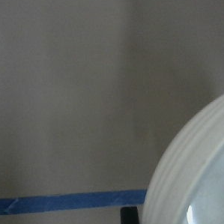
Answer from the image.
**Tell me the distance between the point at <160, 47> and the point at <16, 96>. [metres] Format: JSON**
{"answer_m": 0.085}

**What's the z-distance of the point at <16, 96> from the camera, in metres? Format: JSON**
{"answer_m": 0.186}

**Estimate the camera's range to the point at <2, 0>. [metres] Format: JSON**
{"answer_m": 0.174}

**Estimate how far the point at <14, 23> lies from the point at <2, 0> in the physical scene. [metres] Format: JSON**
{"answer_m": 0.012}

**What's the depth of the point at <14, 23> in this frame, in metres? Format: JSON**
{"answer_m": 0.177}

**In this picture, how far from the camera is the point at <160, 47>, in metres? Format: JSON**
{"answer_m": 0.197}

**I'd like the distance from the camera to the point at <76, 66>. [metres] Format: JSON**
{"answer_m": 0.189}

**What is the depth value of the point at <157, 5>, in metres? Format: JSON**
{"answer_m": 0.191}

